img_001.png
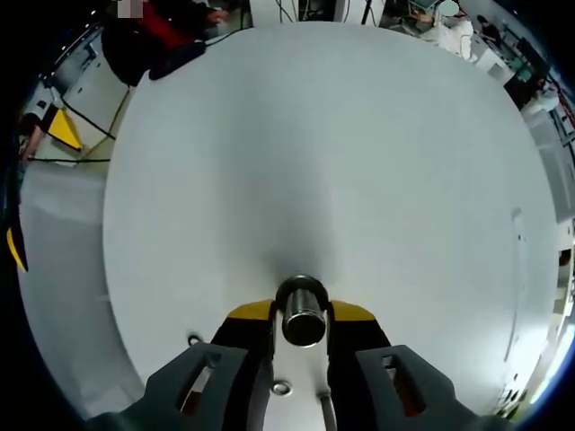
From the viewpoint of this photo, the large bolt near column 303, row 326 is three inches away.
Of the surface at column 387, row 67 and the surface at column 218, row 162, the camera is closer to the surface at column 218, row 162.
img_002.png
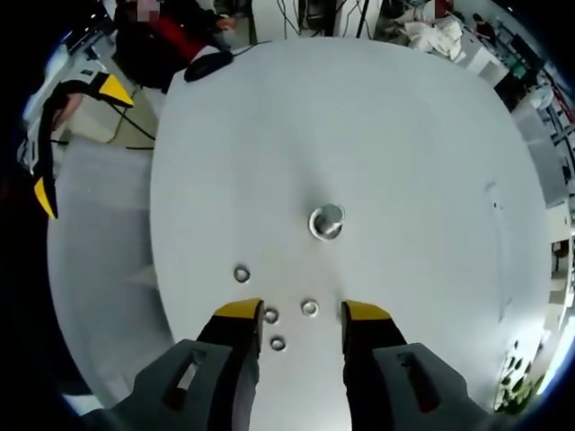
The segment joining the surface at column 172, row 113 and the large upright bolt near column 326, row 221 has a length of thirteen inches.
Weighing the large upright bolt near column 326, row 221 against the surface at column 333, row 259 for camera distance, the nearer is the large upright bolt near column 326, row 221.
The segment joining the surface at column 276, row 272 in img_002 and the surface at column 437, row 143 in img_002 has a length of twelve inches.
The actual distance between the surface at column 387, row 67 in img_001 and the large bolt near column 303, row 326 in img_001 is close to twelve inches.
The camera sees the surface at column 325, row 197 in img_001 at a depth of six inches.
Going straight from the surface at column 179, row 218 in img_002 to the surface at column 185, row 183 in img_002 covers two inches.
